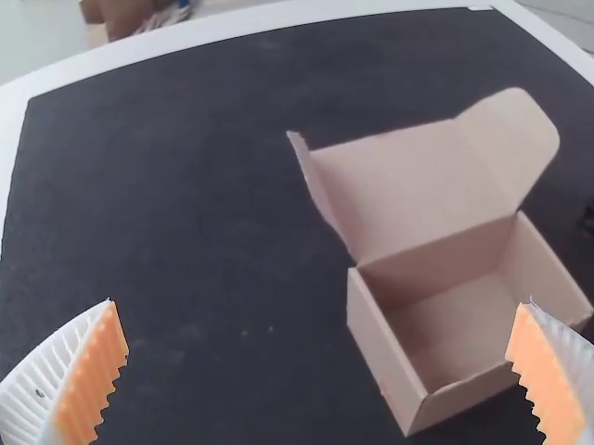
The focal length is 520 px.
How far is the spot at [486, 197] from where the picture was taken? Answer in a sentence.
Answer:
Measured from the camera, the spot at [486, 197] is 17.6in away.
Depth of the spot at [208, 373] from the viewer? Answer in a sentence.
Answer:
The scene depth at the spot at [208, 373] is 17.3in.
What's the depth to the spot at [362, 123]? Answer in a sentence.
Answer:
The spot at [362, 123] sits 27.0in from the camera.
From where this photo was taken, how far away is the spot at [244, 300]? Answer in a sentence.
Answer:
The spot at [244, 300] has a depth from the camera of 19.4in.
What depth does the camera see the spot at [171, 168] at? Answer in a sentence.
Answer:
Relative to the camera, the spot at [171, 168] sits at a depth of 24.8in.
